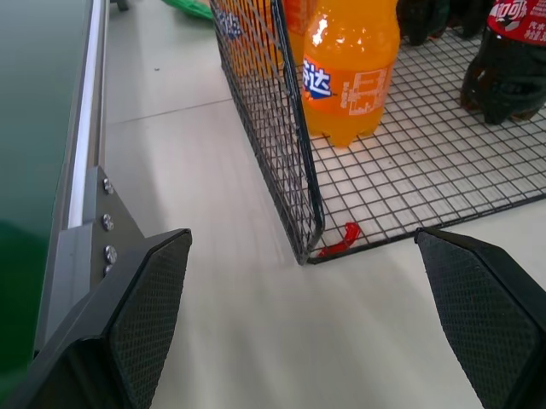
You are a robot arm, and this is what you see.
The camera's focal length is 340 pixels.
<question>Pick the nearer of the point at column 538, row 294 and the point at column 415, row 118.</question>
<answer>The point at column 538, row 294</answer>
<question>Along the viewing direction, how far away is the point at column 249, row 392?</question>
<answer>Approx. 6.2in</answer>
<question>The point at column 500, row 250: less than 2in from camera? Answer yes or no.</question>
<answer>No</answer>
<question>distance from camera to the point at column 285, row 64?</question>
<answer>Approx. 4.6in</answer>
